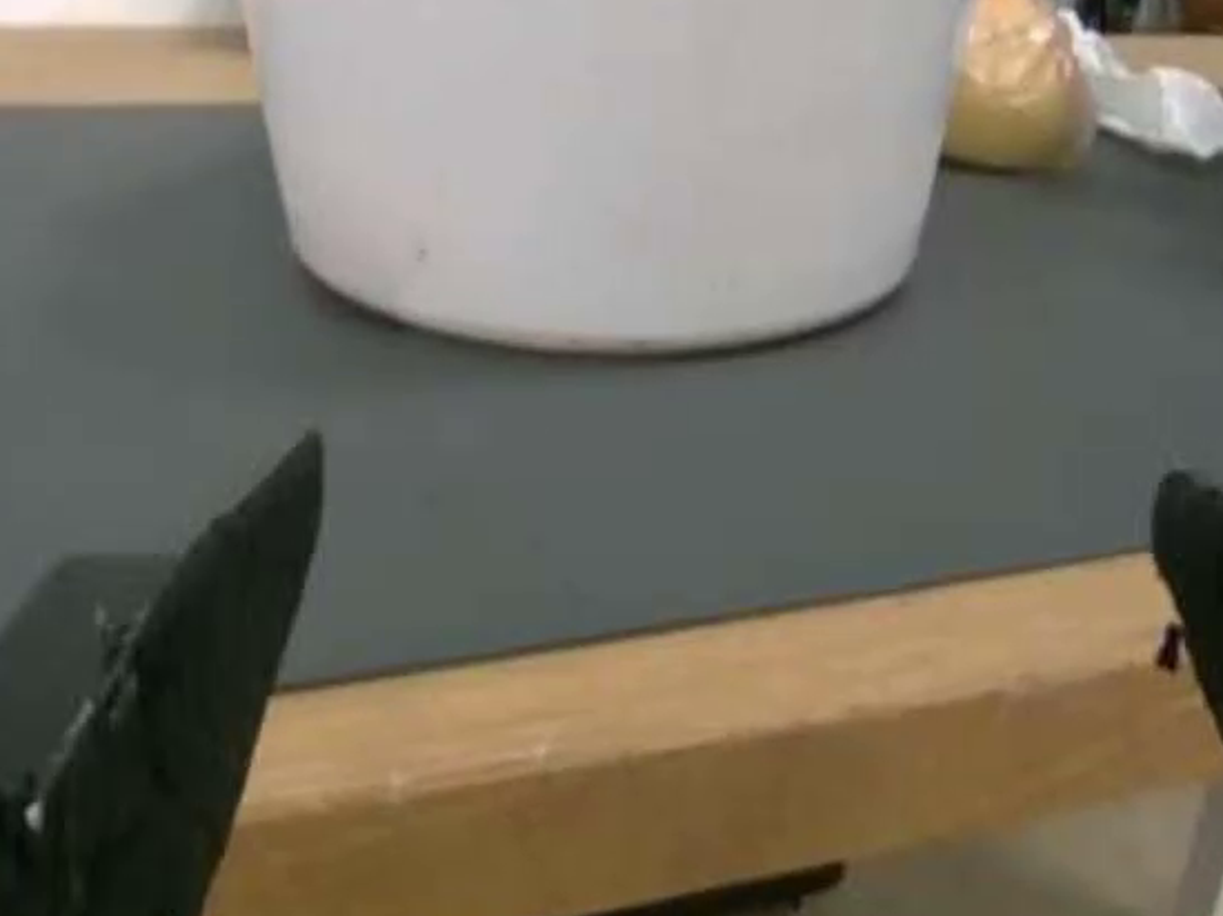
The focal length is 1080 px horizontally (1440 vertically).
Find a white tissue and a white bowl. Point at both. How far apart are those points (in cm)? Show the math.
White tissue: pixel (1166, 107), depth ≈ 51.8 cm
White bowl: pixel (603, 58), depth ≈ 23.9 cm
Offset in the image plane ≈ 26.4 cm
Depth offset = 51.8 − 23.9 = 27.9 cm
Distance = √(offset in the image plane² + depth offset²) = √(26.4² + 27.9²) = 38.4 cm
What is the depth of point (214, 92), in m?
0.542
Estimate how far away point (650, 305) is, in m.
0.270
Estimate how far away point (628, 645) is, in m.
0.189
